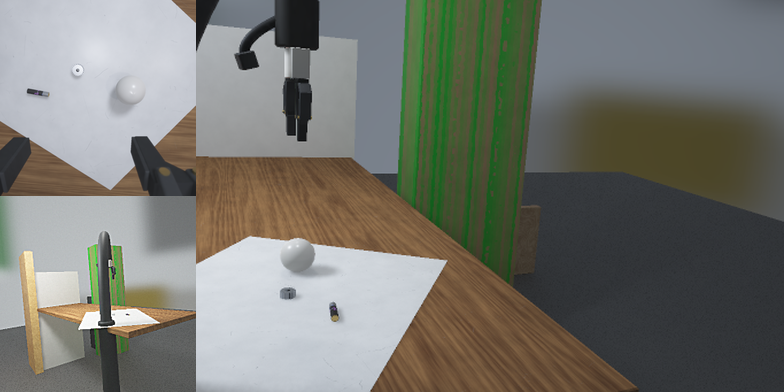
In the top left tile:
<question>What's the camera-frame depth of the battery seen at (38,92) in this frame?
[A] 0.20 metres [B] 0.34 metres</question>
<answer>B</answer>
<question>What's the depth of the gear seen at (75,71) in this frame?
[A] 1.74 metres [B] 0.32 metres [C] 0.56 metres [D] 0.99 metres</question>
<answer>B</answer>
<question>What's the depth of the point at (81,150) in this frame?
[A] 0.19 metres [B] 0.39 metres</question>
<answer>B</answer>
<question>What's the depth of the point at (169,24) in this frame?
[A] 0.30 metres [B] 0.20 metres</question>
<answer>A</answer>
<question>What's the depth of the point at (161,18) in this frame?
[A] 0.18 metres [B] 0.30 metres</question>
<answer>B</answer>
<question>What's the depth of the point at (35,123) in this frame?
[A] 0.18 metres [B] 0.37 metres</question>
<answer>B</answer>
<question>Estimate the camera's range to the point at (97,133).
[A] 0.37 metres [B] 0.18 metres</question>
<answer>A</answer>
